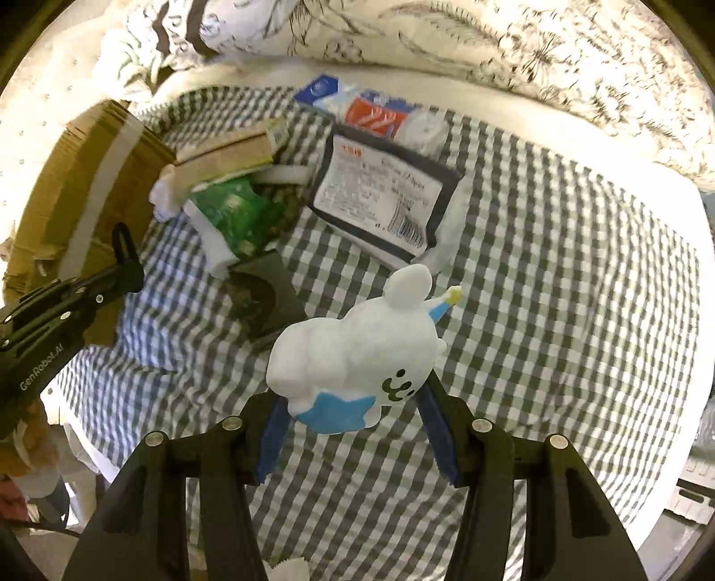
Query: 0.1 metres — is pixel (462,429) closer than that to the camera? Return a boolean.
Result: True
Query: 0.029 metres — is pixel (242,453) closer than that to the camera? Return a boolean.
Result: False
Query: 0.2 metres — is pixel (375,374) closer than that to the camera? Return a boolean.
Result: True
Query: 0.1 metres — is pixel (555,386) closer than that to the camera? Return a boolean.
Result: False
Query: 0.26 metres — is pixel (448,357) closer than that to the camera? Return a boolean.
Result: True
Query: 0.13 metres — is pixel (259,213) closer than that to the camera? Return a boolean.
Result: False
